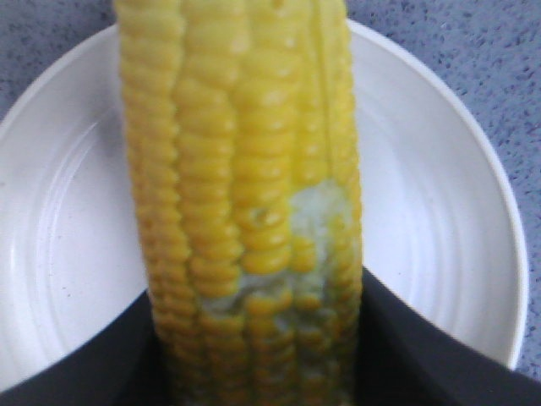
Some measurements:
the white plate located at (440, 204) distance to camera:
15.4 centimetres
depth at the surface at (330, 326):
8.5 centimetres
the surface at (73, 360) or the surface at (70, 86) in front:
the surface at (73, 360)
line length the surface at (404, 232) to the white plate located at (440, 204):
1.6 centimetres
the surface at (404, 232) camera distance:
15.8 centimetres
distance camera to the surface at (47, 87):
14.8 centimetres
estimated depth of the surface at (508, 146):
16.0 centimetres
the surface at (458, 35) to the surface at (47, 87) dist:
15.4 centimetres
